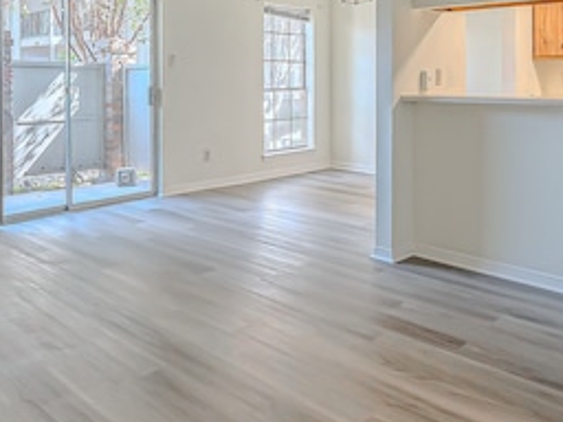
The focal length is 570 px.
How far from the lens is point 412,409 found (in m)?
2.32

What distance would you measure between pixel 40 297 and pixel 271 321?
1354mm

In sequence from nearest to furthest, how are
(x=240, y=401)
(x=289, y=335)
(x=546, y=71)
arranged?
1. (x=240, y=401)
2. (x=289, y=335)
3. (x=546, y=71)

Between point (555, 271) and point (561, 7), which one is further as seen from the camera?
point (561, 7)

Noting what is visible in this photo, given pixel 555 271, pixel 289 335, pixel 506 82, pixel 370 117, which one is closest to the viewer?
pixel 289 335

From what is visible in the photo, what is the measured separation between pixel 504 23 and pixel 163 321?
157 inches

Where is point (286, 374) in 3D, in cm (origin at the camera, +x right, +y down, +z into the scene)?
(2, 66, 257)

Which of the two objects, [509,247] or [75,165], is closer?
[509,247]

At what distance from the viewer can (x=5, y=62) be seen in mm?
4781

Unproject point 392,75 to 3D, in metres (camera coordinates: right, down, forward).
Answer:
(0.75, -0.93, 3.75)

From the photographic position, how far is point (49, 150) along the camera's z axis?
5.36 metres

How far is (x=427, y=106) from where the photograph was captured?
3.89 m

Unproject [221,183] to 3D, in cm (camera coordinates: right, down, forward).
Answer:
(-71, -37, 675)

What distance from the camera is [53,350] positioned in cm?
276

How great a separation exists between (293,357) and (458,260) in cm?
169

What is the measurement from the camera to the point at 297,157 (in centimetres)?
771

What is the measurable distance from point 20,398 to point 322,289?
1.73 meters

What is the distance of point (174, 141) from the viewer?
242 inches

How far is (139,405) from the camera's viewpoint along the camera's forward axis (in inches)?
92.1

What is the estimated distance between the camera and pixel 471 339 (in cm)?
289

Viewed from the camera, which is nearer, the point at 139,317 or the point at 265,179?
the point at 139,317

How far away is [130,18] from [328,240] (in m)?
3.13

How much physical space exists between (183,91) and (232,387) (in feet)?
14.0
